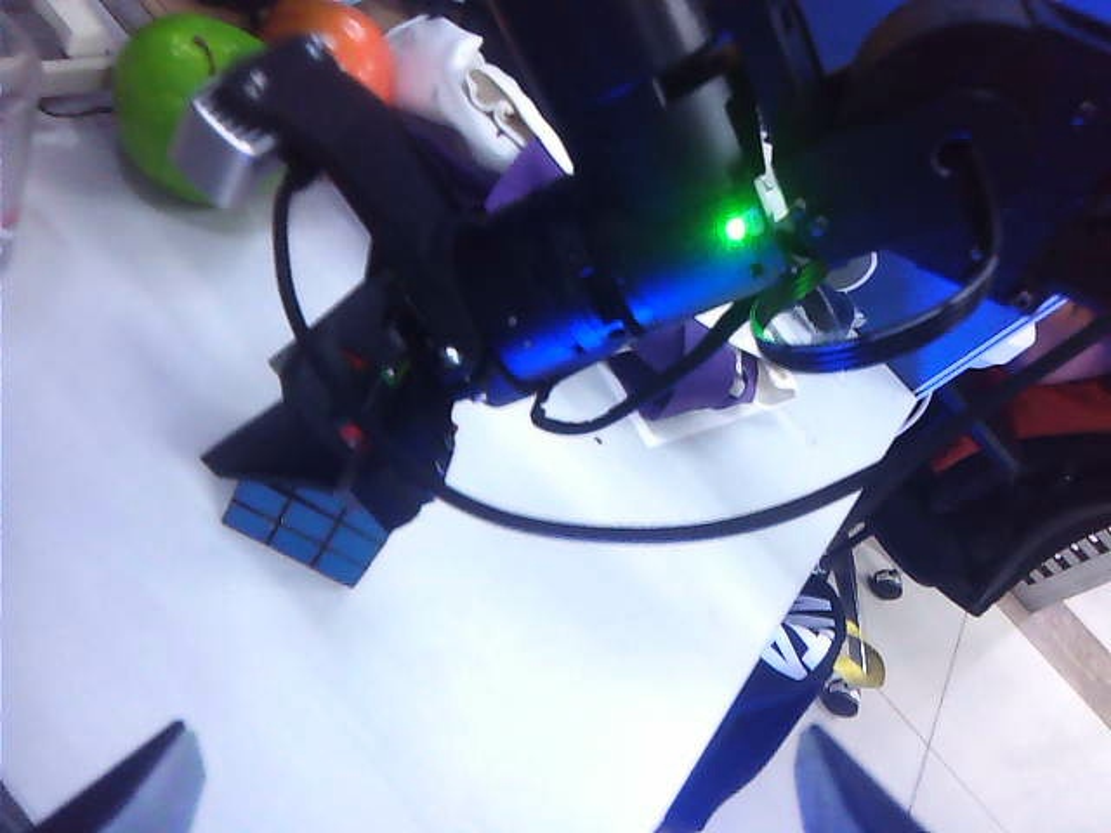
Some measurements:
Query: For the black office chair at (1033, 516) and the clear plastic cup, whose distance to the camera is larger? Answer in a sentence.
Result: That's the black office chair.
